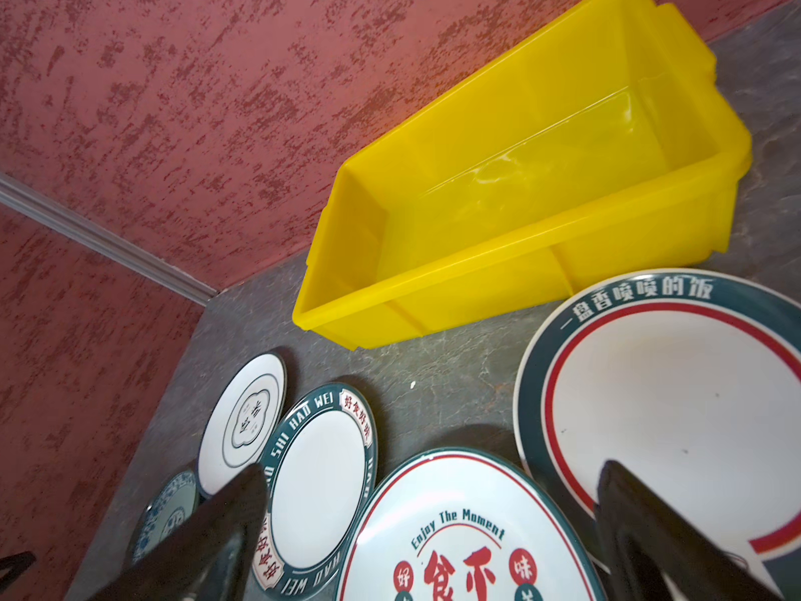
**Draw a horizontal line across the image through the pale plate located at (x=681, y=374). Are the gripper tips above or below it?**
below

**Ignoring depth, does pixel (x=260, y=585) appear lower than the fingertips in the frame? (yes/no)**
yes

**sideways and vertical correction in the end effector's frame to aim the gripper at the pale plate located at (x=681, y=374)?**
0.161 metres right, 0.050 metres down

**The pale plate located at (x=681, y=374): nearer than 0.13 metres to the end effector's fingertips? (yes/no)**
no

